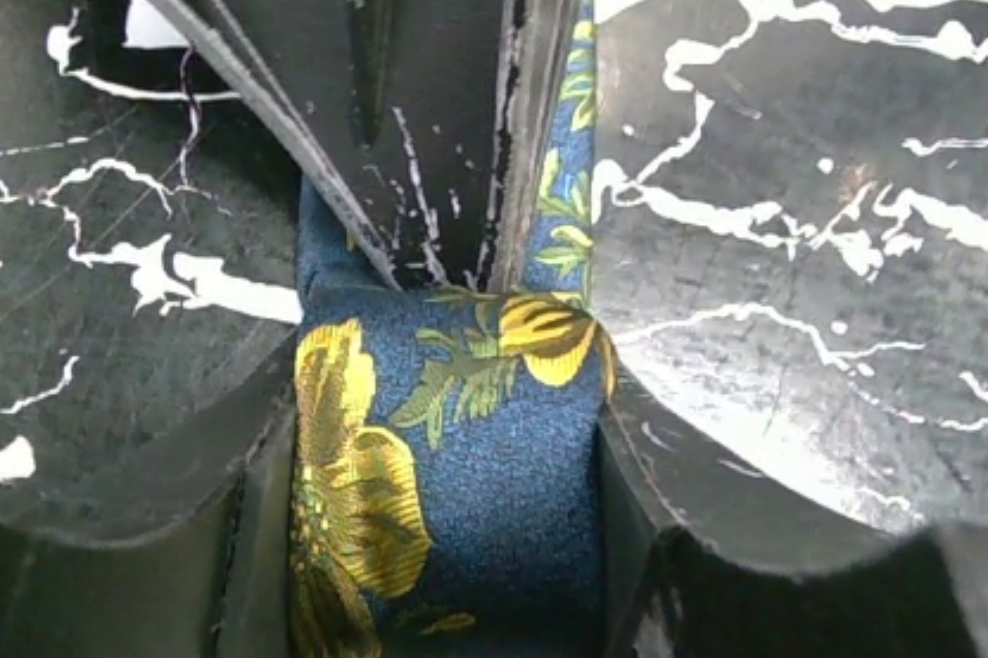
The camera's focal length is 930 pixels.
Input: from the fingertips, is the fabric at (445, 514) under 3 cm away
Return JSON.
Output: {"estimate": false}
